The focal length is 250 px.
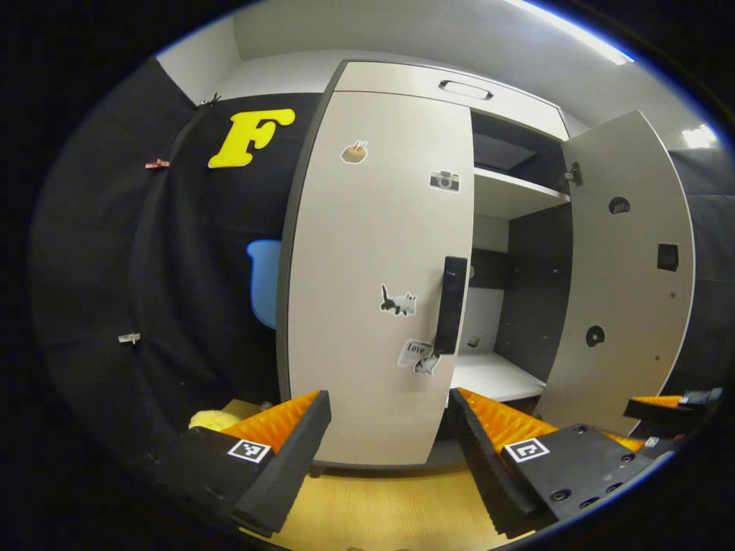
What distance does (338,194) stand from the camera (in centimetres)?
32.7

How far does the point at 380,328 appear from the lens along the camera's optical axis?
1.095 feet

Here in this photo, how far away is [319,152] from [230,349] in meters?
0.732

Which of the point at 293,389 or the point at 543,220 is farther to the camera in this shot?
the point at 543,220

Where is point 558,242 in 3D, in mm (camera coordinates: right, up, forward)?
(399, 81, 397)

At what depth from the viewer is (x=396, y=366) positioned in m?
0.337

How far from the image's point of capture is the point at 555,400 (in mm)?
312

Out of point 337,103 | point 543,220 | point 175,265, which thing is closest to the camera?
point 337,103

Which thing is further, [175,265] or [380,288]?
[175,265]

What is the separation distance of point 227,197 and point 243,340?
0.534m

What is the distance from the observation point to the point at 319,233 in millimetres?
329

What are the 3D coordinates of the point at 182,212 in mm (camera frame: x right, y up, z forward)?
(-656, 251, 655)

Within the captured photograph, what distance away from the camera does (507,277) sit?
613 millimetres

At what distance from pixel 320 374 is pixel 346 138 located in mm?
412

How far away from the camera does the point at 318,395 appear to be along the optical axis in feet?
0.455

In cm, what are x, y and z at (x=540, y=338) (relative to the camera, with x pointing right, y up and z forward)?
(38.7, -16.2, 43.3)

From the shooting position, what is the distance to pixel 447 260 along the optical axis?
11.59 inches

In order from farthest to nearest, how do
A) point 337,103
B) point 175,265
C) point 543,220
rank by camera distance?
point 175,265, point 543,220, point 337,103

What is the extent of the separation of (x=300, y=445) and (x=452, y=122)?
0.487 meters

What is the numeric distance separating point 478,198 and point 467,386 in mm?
466

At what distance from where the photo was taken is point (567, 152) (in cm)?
31.6

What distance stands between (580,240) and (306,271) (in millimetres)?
478

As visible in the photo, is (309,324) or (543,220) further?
(543,220)
